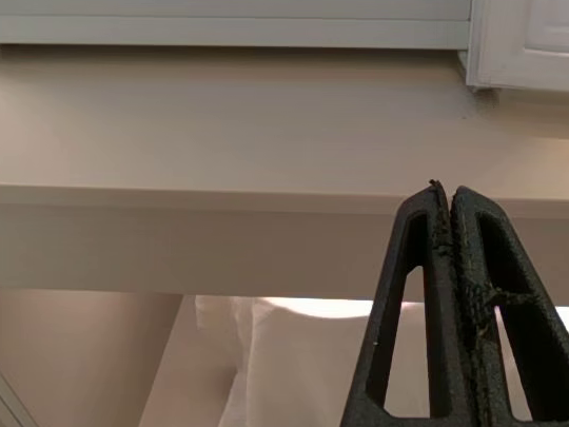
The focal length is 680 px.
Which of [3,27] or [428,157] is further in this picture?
[3,27]

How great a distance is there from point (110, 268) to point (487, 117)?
0.259 m

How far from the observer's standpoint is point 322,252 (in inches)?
16.62

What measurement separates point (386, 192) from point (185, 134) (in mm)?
133

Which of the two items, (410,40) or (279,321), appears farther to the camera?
(279,321)

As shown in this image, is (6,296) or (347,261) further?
(6,296)

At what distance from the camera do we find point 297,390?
709 millimetres

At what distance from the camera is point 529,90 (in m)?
0.404

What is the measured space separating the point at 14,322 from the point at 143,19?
0.939 feet

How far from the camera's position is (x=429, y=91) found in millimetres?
449

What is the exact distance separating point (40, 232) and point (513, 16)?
12.16 inches

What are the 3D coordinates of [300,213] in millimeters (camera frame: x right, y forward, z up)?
(10, 401, 0)

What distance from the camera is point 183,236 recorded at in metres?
0.430

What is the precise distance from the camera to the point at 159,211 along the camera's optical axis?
418 millimetres

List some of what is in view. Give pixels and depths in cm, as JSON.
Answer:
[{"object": "fridge", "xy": [221, 30], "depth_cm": 48.2}]

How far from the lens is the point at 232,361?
90.4cm

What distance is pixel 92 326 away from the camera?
0.742m

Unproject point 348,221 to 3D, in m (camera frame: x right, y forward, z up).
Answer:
(0.038, 0.399, -0.005)
